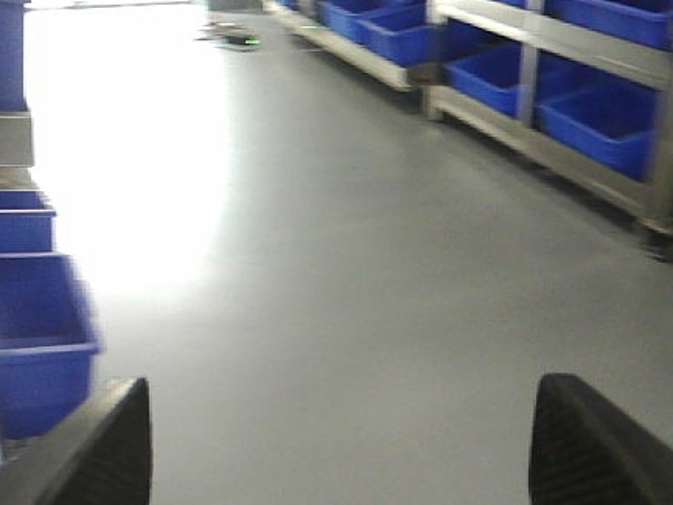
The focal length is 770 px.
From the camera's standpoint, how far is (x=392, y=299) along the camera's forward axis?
6.835ft

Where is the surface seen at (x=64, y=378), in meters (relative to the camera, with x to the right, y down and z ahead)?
(-0.457, 0.212, 1.305)

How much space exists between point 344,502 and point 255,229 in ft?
3.85

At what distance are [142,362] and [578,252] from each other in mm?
1276

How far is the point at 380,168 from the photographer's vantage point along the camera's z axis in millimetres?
2843

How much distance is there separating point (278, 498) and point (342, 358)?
44.8 centimetres

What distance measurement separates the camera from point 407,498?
1.42 metres

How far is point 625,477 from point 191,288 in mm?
2105

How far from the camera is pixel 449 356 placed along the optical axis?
6.057 ft

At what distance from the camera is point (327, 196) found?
8.624ft

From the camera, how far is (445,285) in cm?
213.9

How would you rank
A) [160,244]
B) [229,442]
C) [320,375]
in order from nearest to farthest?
[229,442]
[320,375]
[160,244]

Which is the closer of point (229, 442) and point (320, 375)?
point (229, 442)

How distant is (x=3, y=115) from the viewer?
946 millimetres

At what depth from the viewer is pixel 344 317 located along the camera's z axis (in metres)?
2.01

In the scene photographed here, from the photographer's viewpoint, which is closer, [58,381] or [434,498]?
[58,381]

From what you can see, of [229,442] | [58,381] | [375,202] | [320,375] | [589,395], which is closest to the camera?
[589,395]

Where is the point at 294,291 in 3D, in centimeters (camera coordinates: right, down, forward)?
(-11.6, 10.8, 212.6)

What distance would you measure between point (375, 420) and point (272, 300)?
1.825 feet

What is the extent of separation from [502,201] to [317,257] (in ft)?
2.35

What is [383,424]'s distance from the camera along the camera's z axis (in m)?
1.64

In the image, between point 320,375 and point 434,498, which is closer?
point 434,498

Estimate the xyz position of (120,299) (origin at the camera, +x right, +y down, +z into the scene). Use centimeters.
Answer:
(-58.8, 12.7, 210.3)
